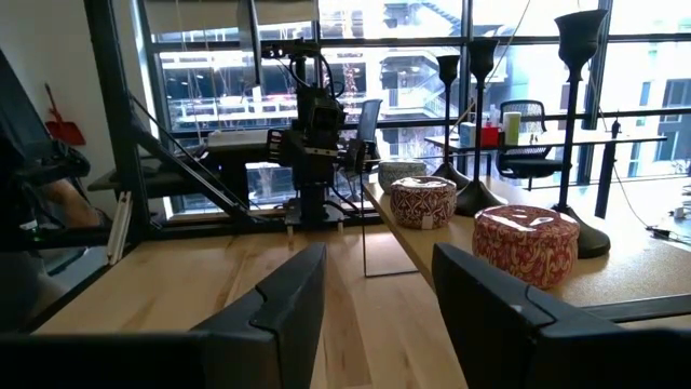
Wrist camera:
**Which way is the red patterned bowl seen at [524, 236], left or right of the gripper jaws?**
right

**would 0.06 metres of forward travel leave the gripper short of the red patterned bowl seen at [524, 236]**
yes

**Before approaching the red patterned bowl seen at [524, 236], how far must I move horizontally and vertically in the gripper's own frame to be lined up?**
right by 0.091 metres; down by 0.040 metres

